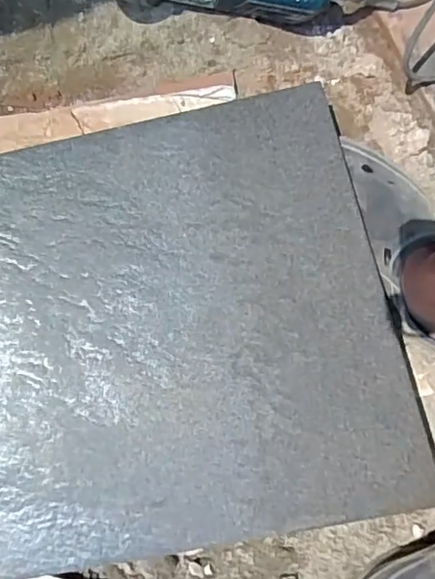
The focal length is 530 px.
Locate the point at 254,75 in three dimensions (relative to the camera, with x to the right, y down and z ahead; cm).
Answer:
(4.0, -24.5, 59.5)

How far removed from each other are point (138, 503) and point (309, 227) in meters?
0.29

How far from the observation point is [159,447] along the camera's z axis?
0.48m

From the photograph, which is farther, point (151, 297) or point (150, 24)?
point (150, 24)

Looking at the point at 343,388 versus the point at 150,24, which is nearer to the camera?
the point at 343,388

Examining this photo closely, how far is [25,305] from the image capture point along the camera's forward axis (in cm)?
48.6

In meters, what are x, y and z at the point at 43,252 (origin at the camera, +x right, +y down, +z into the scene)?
(-0.172, -0.037, 0.495)

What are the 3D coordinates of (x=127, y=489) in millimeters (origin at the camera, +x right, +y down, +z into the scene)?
(-83, 177, 478)

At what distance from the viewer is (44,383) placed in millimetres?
480

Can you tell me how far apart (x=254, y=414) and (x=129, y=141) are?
0.939 feet

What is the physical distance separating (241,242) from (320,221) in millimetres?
77

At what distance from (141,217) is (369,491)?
1.026 feet

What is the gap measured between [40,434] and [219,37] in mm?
469

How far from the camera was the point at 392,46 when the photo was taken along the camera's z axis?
23.28 inches

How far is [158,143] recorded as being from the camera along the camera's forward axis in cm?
51.5

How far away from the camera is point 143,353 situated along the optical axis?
48.9 cm

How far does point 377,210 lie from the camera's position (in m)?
0.53

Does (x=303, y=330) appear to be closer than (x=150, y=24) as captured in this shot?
Yes

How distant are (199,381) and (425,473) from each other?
0.20 metres

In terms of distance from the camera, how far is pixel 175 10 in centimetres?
58.7

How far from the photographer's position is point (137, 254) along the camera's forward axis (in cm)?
49.9
